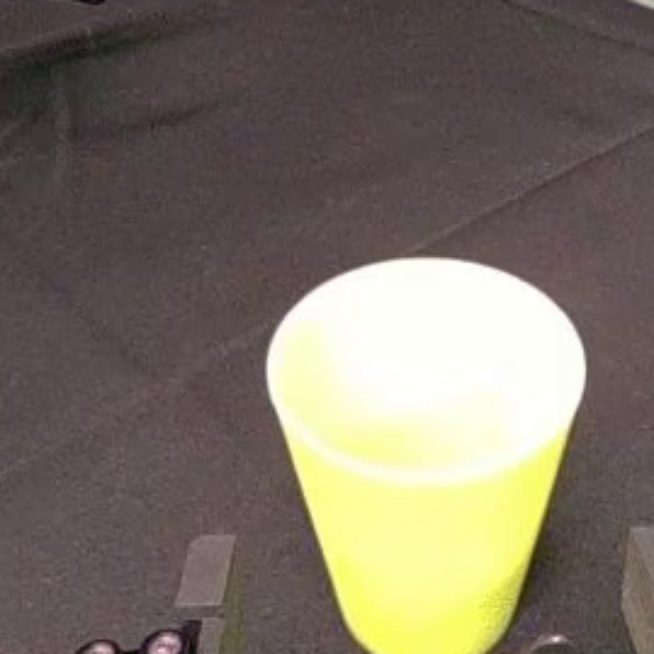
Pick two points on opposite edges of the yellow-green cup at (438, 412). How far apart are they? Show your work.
True size ~ 9.0 cm
Edge pixels: (390, 260), (507, 626)
Apparent size = sqrt((507 - 390)**2 + (626 - 260)**2) = 384 px
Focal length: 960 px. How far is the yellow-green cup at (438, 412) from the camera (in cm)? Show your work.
Depth = focal length * true size / apparent size = 960 * 9.0 / 384 = 22.5 cm
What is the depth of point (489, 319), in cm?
21.6
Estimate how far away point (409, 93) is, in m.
0.457
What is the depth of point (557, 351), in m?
0.197
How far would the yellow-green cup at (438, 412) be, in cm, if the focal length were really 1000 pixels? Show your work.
Depth = focal length * true size / apparent size = 1000 * 9.0 / 384 = 23.4 cm
